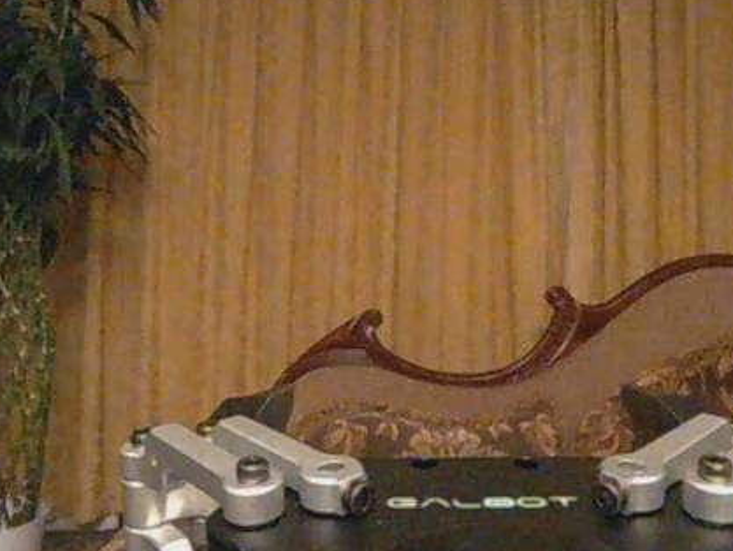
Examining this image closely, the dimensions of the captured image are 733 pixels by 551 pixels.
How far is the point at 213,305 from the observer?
262.9cm

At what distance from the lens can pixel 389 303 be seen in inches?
101.32

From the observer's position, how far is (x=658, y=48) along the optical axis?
253.5 cm

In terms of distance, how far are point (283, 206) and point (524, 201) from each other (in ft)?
2.942

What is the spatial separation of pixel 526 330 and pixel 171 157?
1464 mm

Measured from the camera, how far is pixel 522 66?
2.535m

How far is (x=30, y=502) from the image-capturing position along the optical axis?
6.679 feet

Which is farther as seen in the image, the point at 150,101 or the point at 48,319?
the point at 150,101

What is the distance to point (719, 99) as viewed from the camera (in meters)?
2.533

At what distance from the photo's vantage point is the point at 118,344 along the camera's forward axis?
2619 millimetres

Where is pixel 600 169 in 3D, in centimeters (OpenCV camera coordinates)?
(88.2, -39.8, 253.2)

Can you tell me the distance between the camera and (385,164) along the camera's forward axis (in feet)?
8.434

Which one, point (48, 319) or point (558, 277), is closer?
point (48, 319)

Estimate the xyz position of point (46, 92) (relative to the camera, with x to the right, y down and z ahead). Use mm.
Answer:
(-857, -494, 1904)

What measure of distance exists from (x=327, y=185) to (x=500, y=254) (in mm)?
693

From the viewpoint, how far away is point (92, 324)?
260.9cm

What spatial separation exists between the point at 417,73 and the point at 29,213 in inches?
54.76

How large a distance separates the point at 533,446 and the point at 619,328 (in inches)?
19.16

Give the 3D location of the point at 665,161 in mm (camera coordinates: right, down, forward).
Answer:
(1142, -436, 2540)

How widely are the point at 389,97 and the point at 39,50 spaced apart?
117.2 centimetres
